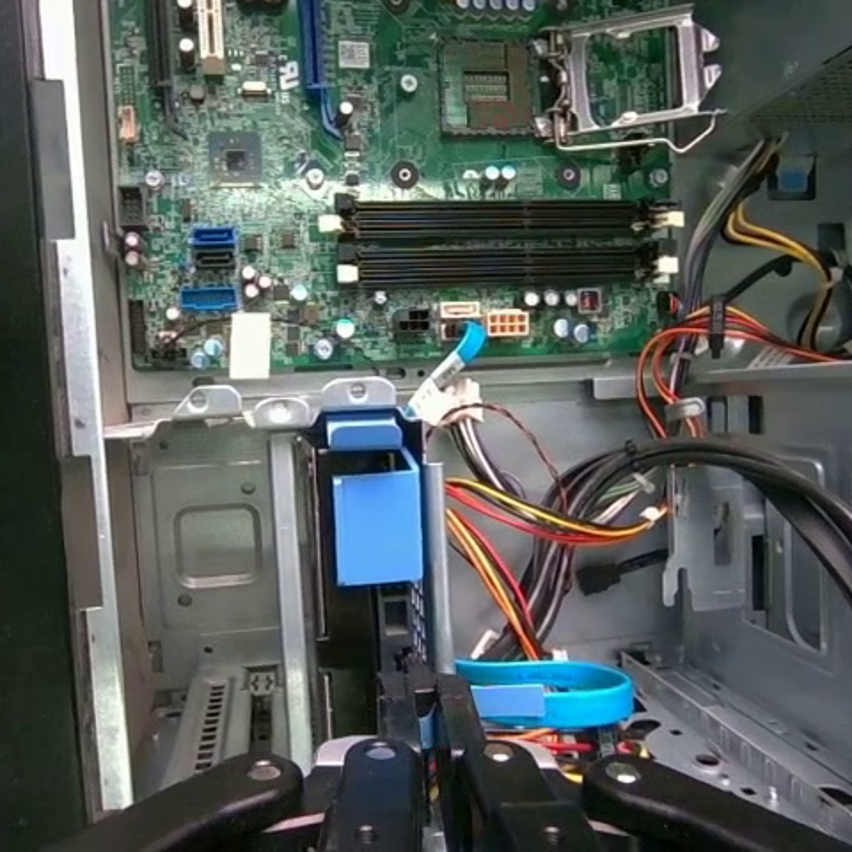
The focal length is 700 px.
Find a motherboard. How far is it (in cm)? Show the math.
Location: (341, 169)
Opposite edges: (115, 186), (667, 180)
Size in pixels = √((667 − 115)² + (186 − 180)²) = 552 px
True size ≈ 24.1 cm
Depth = focal length × true size ÷ size in pixels = 700 × 24.1 ÷ 552 = 30.6 cm
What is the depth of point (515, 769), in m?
0.104
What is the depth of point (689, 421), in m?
0.302
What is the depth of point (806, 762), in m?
0.240
